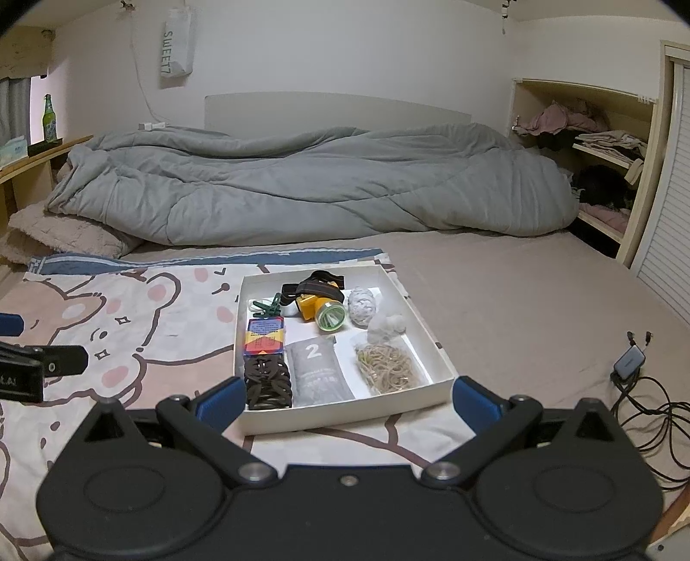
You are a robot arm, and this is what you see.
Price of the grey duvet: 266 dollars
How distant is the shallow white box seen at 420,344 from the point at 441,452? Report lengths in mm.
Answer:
About 176 mm, straight-line.
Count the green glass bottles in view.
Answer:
One
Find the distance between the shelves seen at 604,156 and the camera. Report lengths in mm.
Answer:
815 mm, roughly.
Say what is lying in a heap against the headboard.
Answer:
A grey duvet
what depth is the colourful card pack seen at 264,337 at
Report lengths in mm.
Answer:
Roughly 475 mm.
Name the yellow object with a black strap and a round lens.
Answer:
It is a headlamp.
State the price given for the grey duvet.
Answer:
266 dollars
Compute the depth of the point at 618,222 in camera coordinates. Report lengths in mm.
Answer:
About 858 mm.
